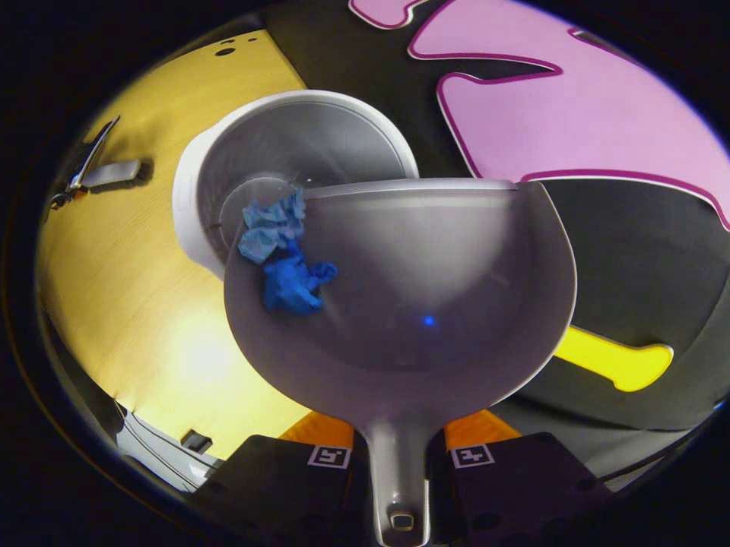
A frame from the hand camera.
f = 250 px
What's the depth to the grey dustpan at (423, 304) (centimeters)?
17
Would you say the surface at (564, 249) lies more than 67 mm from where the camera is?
yes
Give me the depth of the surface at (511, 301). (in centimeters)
14
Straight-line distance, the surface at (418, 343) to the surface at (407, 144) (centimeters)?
25
